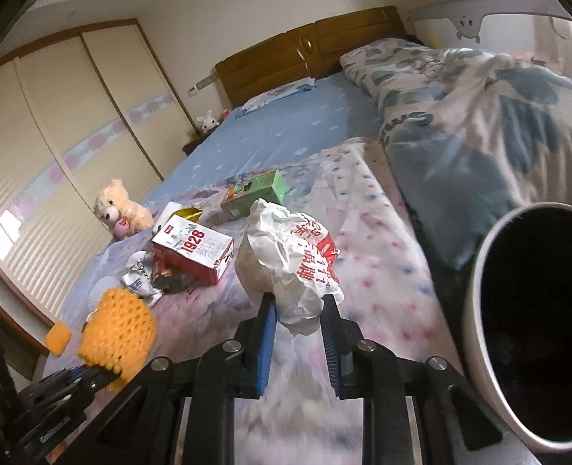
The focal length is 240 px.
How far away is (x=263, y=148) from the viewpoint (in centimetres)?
84.4

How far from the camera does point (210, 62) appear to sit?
74.86 inches

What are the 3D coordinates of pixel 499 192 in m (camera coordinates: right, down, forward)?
(0.235, -0.047, 0.185)

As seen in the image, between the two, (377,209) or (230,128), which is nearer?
(377,209)

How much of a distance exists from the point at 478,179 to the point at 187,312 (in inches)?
14.28

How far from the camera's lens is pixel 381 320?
0.486 ft

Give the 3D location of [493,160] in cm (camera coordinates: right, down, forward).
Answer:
(24.2, -8.8, 19.4)

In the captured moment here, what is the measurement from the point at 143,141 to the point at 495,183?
91.48 inches

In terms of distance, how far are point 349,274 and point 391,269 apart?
35mm

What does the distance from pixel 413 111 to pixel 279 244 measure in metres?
0.362

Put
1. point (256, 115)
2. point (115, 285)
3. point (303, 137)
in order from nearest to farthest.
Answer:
point (115, 285)
point (303, 137)
point (256, 115)

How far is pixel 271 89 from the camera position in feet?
6.479

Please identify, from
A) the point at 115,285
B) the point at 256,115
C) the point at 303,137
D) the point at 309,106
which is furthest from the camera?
the point at 256,115

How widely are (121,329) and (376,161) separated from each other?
1.234ft

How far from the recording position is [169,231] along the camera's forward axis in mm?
255

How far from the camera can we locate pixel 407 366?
6.5 centimetres

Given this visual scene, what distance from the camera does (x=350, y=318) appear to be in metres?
0.161

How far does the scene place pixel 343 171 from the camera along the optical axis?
0.313 meters

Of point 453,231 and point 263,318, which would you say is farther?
point 453,231

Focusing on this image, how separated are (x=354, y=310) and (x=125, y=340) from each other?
181mm

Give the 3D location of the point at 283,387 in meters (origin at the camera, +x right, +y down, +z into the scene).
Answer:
(-0.003, 0.106, 0.141)

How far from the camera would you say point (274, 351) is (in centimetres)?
16.6

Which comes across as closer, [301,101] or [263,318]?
[263,318]
